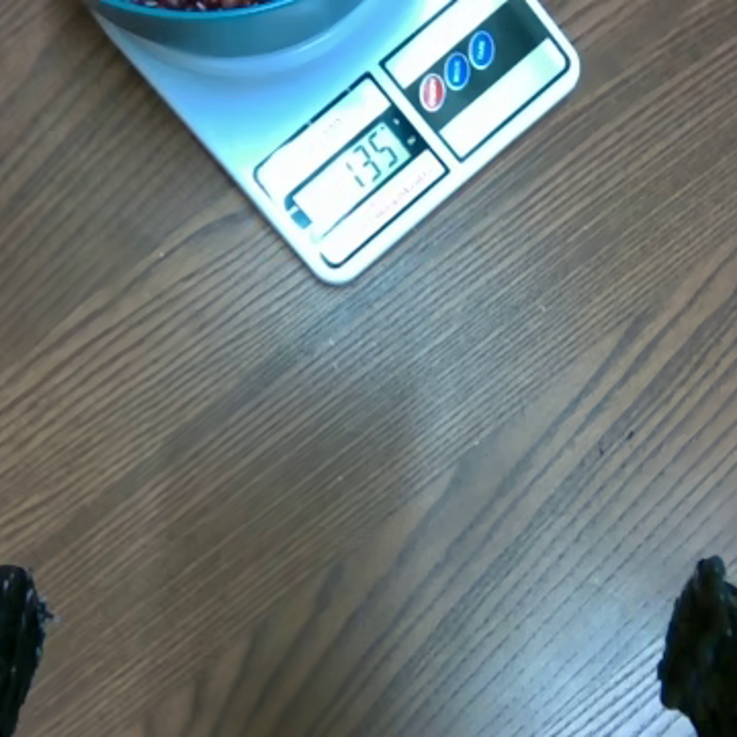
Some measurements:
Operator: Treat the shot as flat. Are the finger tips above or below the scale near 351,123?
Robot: Below.
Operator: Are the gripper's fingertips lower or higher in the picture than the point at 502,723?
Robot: Higher.
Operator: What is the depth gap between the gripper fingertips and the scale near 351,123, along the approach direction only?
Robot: 9.2 inches.
